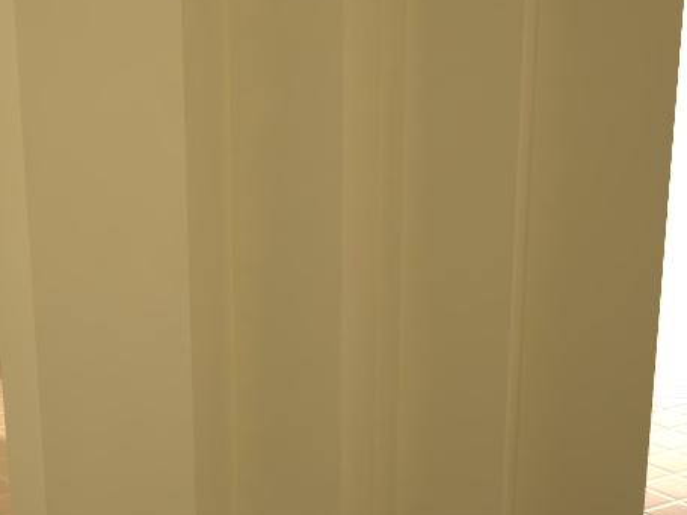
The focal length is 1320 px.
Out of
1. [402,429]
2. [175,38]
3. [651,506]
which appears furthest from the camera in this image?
[651,506]

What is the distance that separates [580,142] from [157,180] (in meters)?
2.26

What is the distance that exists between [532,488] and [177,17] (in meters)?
2.79

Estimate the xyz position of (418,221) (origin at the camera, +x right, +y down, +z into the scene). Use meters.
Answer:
(0.21, -0.10, 3.74)

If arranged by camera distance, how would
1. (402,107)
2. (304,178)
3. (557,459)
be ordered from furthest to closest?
1. (557,459)
2. (402,107)
3. (304,178)

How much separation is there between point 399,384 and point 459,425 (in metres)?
0.21

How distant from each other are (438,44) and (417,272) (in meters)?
0.62

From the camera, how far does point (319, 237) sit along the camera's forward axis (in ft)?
9.88

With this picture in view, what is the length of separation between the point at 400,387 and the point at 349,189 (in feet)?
3.09

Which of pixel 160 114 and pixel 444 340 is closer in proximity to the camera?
pixel 160 114

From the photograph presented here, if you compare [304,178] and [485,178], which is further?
[485,178]

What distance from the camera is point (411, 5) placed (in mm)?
3639

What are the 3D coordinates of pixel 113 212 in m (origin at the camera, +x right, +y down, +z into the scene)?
(-0.47, -0.09, 2.72)

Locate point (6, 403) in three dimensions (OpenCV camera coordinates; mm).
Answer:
(-840, 362, 3228)

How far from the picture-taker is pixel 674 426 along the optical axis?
28.3ft

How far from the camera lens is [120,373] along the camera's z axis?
278 centimetres

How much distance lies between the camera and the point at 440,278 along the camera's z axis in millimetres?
3761

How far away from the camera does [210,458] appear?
292cm

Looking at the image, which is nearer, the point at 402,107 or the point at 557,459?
the point at 402,107

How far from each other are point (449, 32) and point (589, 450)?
1.84 meters

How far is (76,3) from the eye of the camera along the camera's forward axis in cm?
265

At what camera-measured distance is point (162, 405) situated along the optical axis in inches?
109

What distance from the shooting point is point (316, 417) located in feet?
10.1
